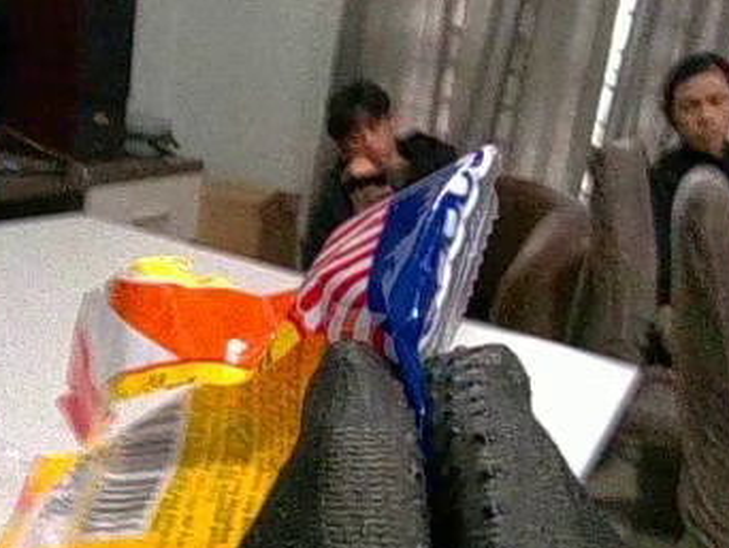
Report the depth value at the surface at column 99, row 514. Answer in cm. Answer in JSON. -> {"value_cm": 13.1}
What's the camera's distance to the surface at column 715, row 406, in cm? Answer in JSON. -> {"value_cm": 100.7}
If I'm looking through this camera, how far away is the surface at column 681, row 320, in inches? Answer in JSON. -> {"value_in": 40.1}
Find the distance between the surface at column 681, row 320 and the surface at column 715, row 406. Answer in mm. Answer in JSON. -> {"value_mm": 106}
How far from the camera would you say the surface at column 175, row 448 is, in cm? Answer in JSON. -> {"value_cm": 13.5}
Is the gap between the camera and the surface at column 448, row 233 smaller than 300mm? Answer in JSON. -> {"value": true}
